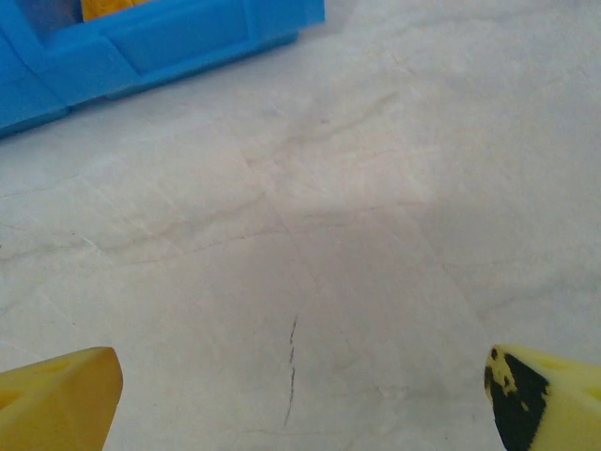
**What's the camera's distance to the spot at pixel (508, 377)?**
8.3 centimetres or so.

**Find the depth of the spot at pixel (462, 355).**
Estimated at 15.6 centimetres.

**What's the depth of the spot at pixel (232, 18) in this frame?**
Close to 18.1 centimetres.

**Along the viewing direction, how far away is the spot at pixel (53, 432)?**
The depth is 7.0 centimetres.

**So how far away from us is the spot at pixel (26, 404) in this picture?**
Approximately 6.4 centimetres.

**Which one is more distant from the lens: the spot at pixel (414, 259) or the spot at pixel (381, 430)?**
It's the spot at pixel (414, 259).

